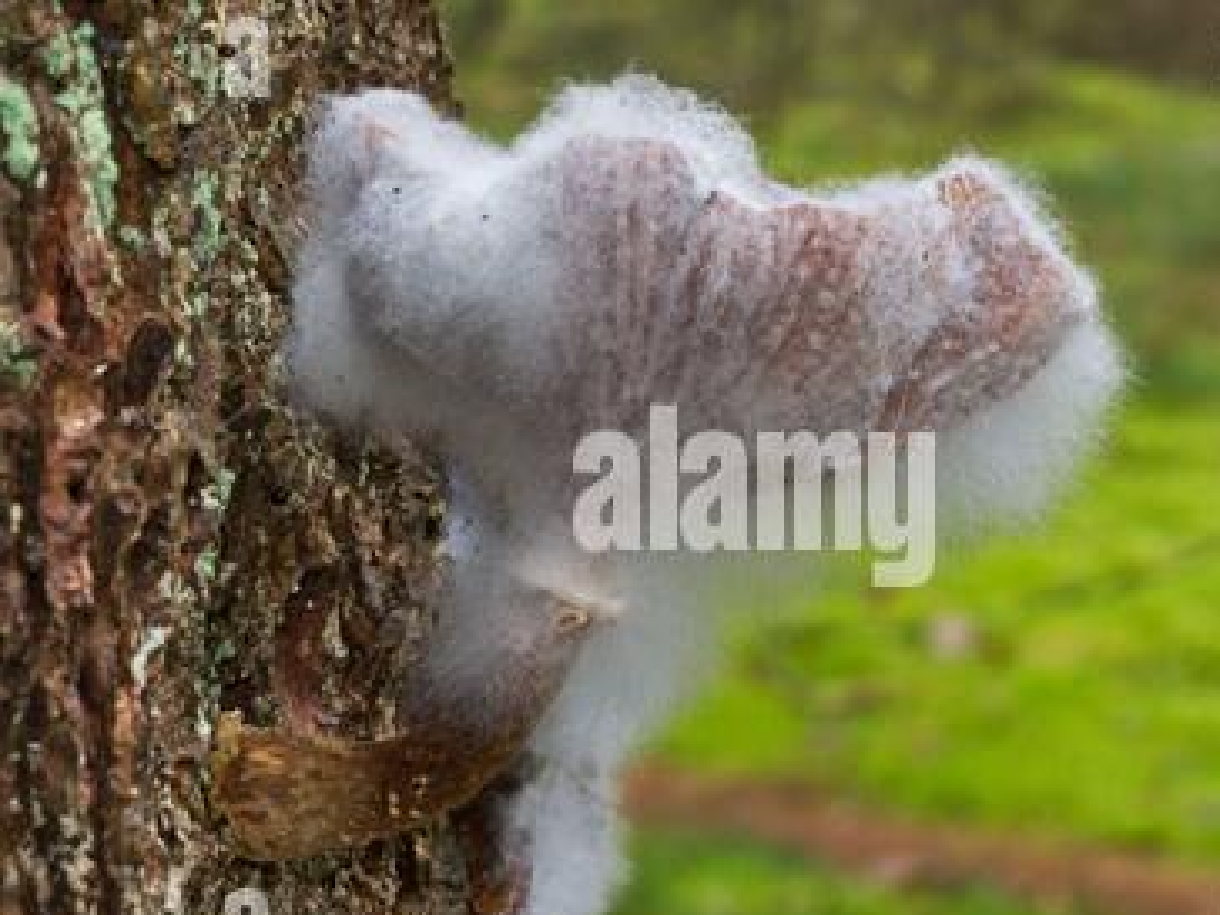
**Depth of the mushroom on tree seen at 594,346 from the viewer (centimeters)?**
49.7 centimeters

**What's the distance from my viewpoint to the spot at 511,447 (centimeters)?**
52.3 centimeters

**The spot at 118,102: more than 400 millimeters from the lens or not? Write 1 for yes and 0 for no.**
1

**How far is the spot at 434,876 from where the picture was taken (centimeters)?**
56.2 centimeters

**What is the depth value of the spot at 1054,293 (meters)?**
0.513 meters

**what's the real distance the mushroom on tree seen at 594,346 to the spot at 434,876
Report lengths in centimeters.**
10.6 centimeters

